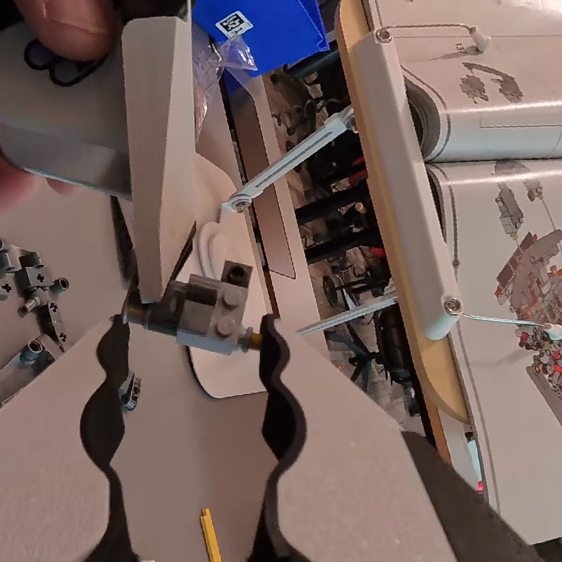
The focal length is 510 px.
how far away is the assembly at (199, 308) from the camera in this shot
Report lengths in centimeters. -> Approximately 13.1 centimeters.
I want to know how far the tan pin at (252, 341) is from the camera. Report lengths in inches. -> Around 5.4 inches.
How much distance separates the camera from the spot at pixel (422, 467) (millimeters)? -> 85 millimeters.
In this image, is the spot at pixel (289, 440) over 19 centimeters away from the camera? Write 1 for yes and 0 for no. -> 0
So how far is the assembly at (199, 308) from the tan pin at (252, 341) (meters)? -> About 0.017 meters apart.
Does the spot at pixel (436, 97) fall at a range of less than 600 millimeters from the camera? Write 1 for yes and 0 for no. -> 1
